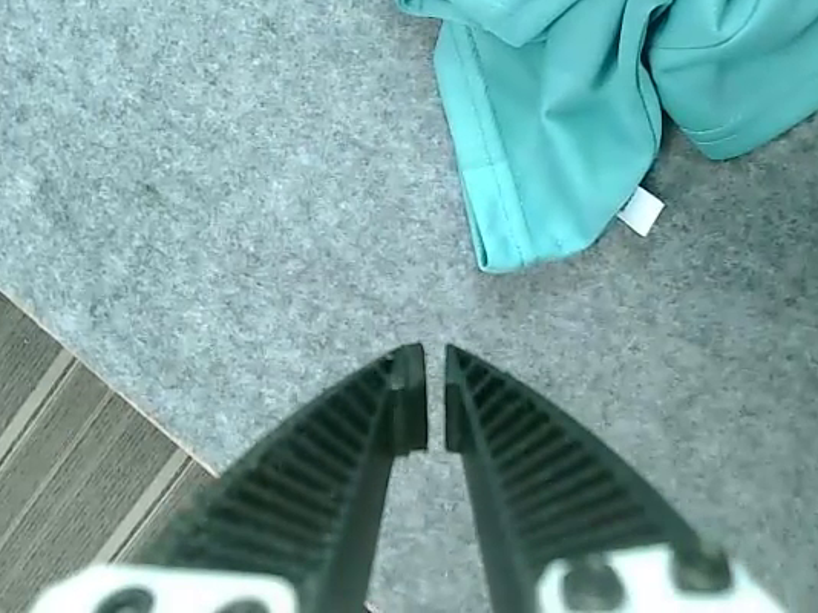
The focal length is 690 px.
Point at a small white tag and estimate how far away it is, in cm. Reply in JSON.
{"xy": [644, 207], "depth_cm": 24.2}
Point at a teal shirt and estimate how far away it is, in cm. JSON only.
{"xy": [596, 11], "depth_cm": 21.4}
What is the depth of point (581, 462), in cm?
9.8
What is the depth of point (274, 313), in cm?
28.0
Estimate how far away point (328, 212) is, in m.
0.273
